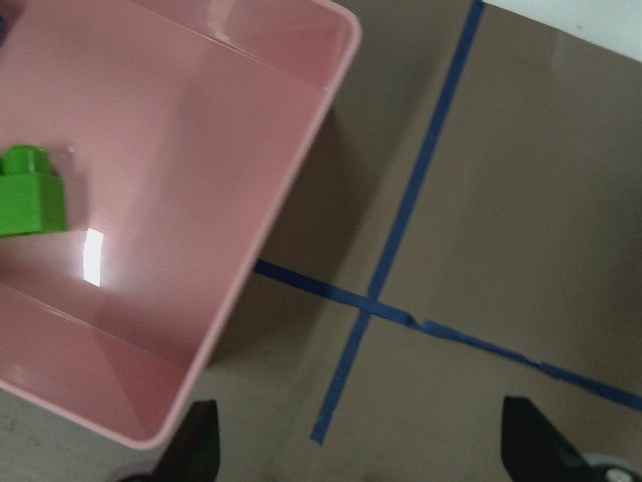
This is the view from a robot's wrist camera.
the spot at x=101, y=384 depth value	0.266 metres.
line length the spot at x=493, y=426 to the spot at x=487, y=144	0.202 metres.
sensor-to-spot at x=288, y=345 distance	0.333 metres.
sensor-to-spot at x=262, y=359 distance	0.333 metres.
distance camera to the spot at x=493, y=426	0.332 metres.
